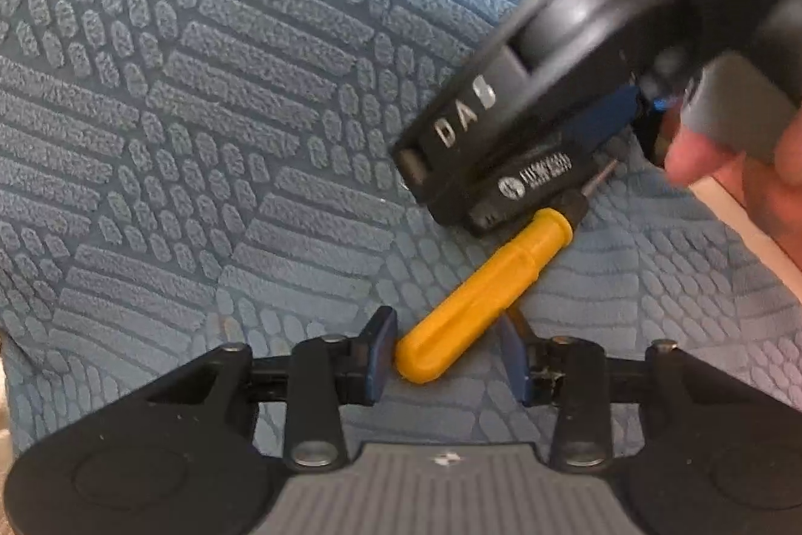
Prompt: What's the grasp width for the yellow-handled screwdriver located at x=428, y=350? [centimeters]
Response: 1.8 centimeters

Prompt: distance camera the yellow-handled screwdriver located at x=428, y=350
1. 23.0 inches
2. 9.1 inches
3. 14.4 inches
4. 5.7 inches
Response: 4

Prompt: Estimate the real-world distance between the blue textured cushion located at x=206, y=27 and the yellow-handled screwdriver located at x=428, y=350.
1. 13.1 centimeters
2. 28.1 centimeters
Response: 1

